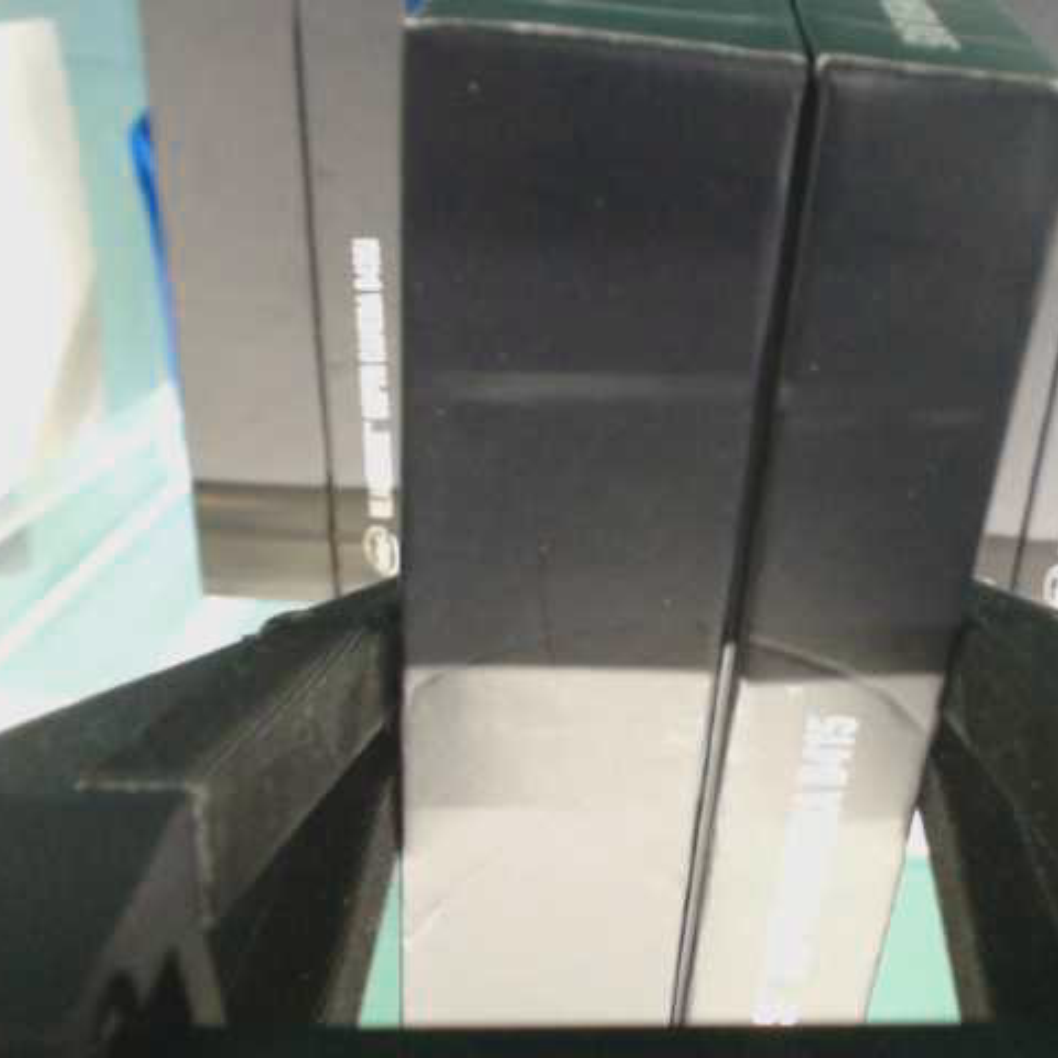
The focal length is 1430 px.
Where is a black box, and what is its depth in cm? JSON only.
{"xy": [543, 761], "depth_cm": 14.1}
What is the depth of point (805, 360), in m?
0.118
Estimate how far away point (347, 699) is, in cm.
12.8
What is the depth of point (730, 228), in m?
0.111
